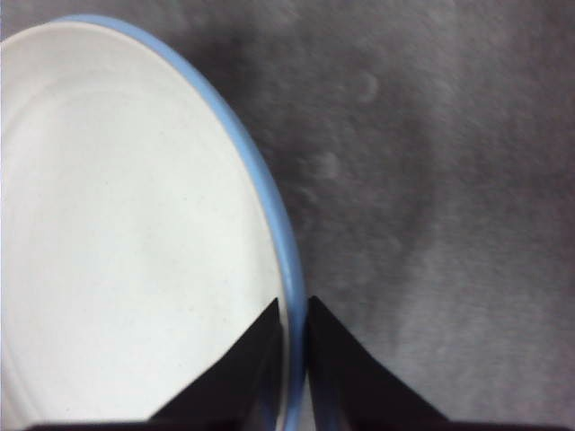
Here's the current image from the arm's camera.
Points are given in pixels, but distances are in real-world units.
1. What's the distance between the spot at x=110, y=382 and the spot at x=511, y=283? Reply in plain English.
17.7 cm
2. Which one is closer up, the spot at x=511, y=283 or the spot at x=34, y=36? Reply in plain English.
I'd say the spot at x=34, y=36.
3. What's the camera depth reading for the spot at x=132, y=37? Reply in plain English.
About 13.0 cm from the camera.
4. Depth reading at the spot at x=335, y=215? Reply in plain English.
The camera is 20.4 cm from the spot at x=335, y=215.
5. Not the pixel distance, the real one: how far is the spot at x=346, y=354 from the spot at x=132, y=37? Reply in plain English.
Estimated: 11.6 cm.
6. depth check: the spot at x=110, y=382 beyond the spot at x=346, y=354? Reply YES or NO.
YES
